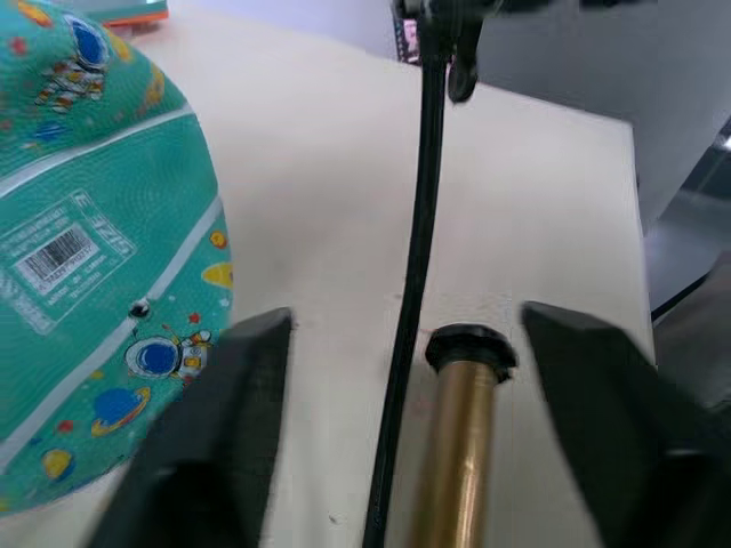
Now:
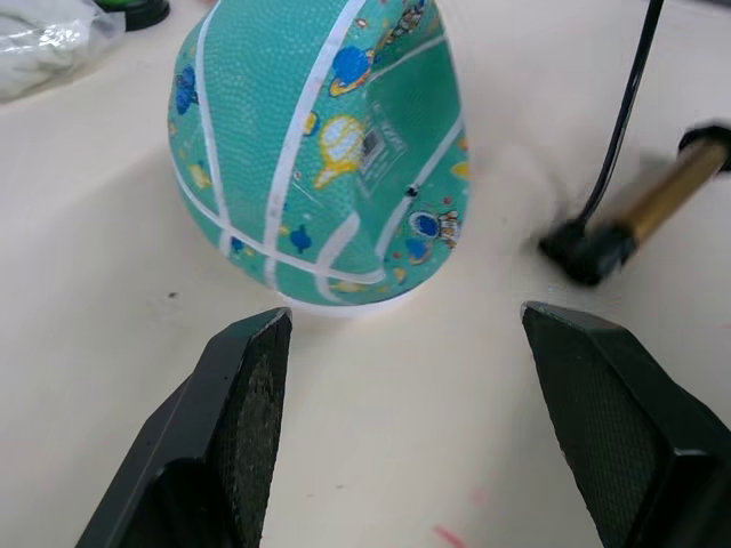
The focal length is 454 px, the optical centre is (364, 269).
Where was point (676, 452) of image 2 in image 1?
on the gripper
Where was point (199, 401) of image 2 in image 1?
on the gripper
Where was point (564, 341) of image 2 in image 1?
on the gripper
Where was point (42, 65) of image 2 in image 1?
out of view
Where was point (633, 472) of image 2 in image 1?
on the gripper
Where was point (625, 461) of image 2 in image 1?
on the gripper
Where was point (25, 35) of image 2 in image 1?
out of view
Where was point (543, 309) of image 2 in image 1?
on the gripper
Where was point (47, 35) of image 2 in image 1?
out of view
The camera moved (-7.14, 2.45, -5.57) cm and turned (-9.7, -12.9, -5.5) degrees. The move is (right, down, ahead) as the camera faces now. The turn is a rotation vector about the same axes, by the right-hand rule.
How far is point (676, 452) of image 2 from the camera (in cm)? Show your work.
Match in image 1: it moves with the camera, so can't triangulate
Depth ≈ 5.5 cm
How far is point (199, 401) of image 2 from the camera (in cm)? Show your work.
Match in image 1: it moves with the camera, so can't triangulate
Depth ≈ 6.2 cm
